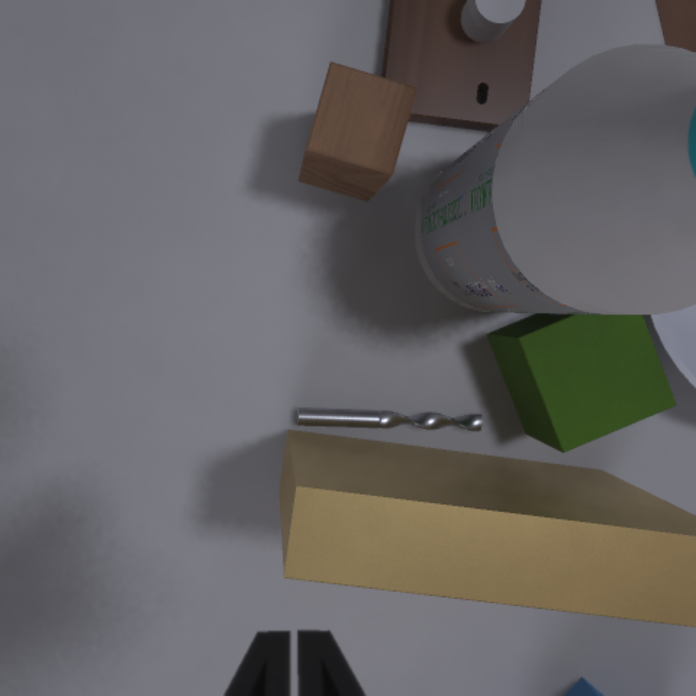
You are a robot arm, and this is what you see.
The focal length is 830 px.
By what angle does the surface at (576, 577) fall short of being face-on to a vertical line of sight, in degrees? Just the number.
0

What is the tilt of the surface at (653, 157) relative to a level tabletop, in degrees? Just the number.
63

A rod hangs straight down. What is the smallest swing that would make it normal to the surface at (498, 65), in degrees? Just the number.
0

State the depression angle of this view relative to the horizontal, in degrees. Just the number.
84

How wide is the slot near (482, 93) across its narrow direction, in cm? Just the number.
0.4

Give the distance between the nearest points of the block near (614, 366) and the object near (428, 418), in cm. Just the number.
1.5

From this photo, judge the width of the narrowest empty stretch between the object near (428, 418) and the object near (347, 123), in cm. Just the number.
8.8

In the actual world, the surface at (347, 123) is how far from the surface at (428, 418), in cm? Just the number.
13.4

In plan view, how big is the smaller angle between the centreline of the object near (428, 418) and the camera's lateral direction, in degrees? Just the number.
2

